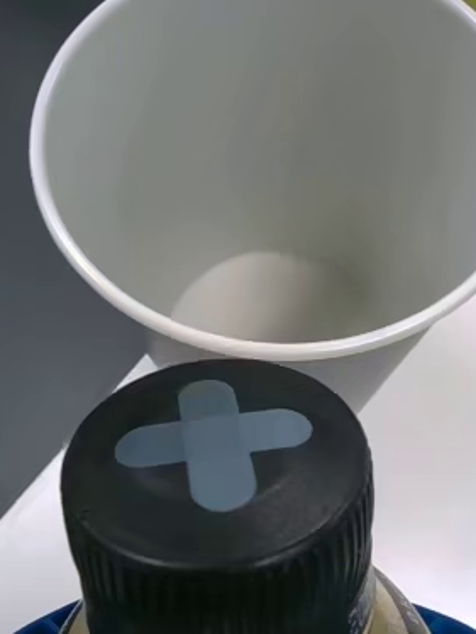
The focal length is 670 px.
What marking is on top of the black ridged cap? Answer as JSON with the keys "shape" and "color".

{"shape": "cross", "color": "gray"}

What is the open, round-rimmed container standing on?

A white surface

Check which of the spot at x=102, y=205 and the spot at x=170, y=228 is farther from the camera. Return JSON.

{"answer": "spot at x=170, y=228"}

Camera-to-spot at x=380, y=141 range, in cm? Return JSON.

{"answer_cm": 39.2}

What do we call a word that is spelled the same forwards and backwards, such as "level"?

A word that reads the same in both directions is called a palindrome.

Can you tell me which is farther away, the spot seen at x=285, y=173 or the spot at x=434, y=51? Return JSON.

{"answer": "spot seen at x=285, y=173"}

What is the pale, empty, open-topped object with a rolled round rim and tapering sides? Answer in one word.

Cup

